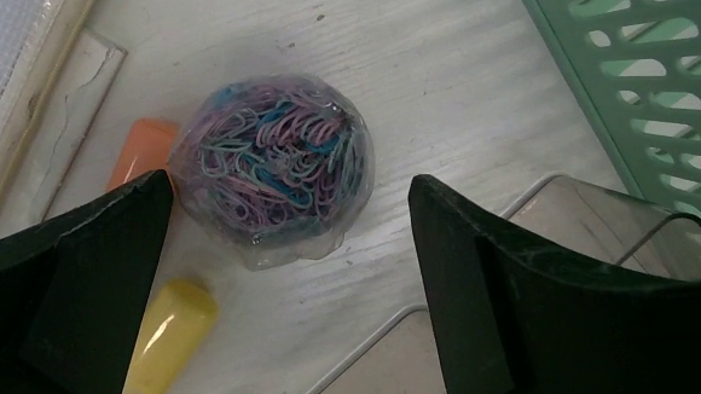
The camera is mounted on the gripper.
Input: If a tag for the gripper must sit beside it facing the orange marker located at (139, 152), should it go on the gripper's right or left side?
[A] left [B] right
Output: [A]
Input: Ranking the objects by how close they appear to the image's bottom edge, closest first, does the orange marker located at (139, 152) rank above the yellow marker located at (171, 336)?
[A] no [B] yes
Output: [A]
